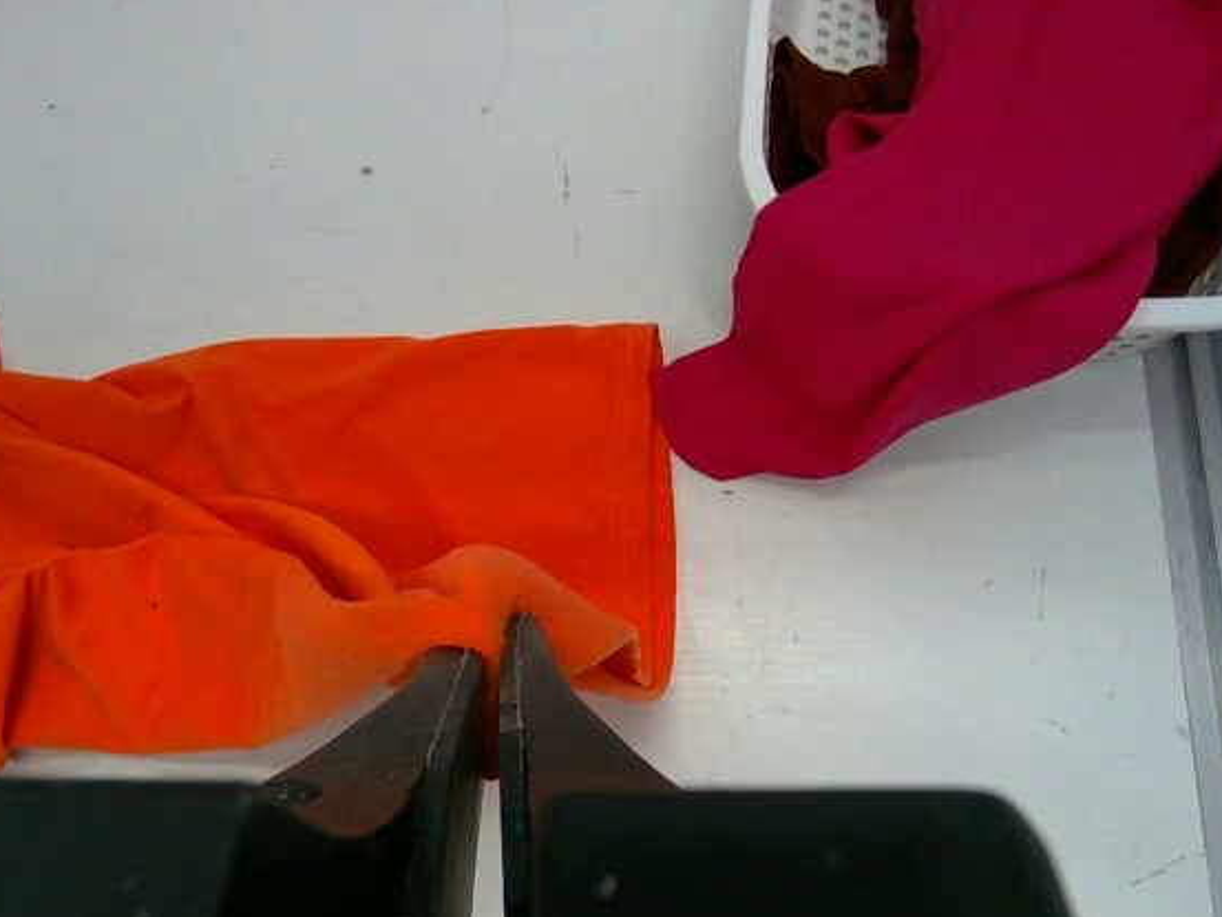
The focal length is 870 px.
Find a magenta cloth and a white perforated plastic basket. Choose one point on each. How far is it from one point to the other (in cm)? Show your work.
Magenta cloth: at (968, 248), depth ≈ 32.3 cm
White perforated plastic basket: at (836, 27), depth ≈ 46.1 cm
Difference in the image plane ≈ 16.6 cm
Depth difference = 46.1 − 32.3 = 13.8 cm
Straight-line distance = √(difference in the image plane² + depth difference²) = √(16.6² + 13.8²) = 21.6 cm
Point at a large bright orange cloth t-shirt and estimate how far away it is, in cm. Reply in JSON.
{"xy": [188, 551], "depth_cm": 39.0}
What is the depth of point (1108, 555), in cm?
38.0
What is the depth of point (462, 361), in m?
0.43
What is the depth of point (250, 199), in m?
0.48
